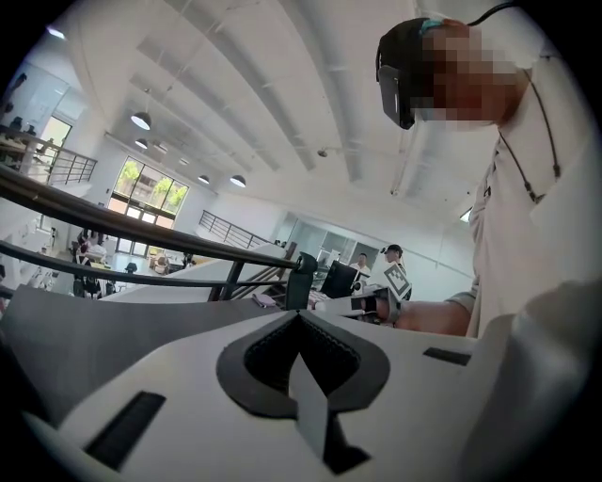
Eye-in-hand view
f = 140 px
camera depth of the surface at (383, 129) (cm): 188.9
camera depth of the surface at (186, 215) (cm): 607.5
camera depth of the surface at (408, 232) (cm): 285.9
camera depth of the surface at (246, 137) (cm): 358.4
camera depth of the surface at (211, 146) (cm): 431.7
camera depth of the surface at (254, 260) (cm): 90.6
